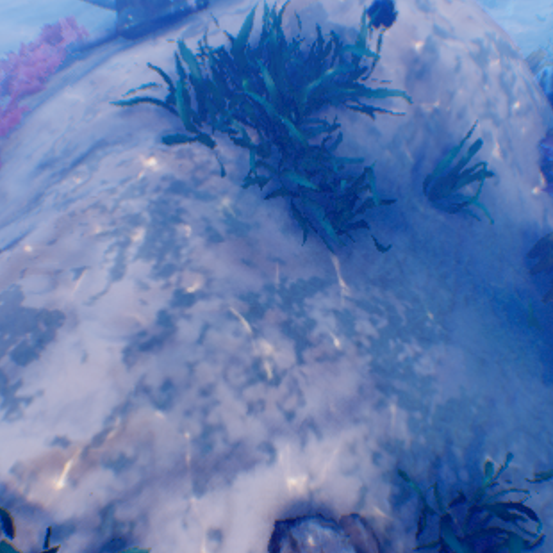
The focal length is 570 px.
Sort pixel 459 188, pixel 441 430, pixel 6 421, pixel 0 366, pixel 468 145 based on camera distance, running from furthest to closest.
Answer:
pixel 468 145
pixel 459 188
pixel 441 430
pixel 0 366
pixel 6 421

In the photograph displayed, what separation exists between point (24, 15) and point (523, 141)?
15.7 metres

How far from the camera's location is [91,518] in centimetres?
457

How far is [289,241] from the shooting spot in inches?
256

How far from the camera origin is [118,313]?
5.46 m

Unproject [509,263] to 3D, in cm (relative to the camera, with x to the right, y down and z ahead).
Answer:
(310, -17, 759)

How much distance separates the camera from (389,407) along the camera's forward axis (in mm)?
5738

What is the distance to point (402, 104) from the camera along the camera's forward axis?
25.9 ft

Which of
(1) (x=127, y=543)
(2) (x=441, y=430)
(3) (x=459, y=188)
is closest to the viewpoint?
(1) (x=127, y=543)

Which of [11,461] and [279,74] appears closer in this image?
[11,461]

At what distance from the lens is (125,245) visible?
6.01m

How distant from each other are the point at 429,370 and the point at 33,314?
13.6 ft

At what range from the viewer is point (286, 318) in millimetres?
5774

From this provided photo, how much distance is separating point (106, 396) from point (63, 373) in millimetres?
480

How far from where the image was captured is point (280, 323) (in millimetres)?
5699

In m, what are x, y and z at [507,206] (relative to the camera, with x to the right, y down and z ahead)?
(3.24, -0.98, 8.00)

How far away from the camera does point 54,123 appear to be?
863 cm

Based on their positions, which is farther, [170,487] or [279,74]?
[279,74]

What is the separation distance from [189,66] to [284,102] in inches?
47.9

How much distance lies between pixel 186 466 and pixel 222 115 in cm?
457

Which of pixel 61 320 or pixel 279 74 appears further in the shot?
pixel 279 74

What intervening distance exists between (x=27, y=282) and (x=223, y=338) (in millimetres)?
2140

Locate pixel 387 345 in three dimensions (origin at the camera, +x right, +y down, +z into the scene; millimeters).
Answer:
(1205, 752, 6145)
